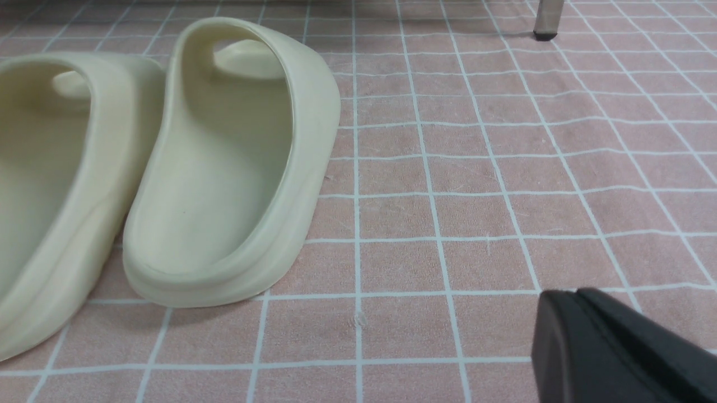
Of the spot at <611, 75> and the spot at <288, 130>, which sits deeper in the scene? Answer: Probably the spot at <611, 75>.
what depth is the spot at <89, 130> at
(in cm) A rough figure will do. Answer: 28 cm or so.
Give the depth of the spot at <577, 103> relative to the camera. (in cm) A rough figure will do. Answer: About 41 cm.
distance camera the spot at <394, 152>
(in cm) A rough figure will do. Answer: Estimated at 37 cm.
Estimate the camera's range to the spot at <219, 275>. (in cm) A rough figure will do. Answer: 25 cm from the camera.
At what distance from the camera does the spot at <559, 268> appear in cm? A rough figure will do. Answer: Looks like 29 cm.
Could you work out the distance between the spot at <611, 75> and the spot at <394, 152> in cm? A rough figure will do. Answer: Roughly 22 cm in a straight line.
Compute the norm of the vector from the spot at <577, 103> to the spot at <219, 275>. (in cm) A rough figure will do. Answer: Roughly 31 cm in a straight line.
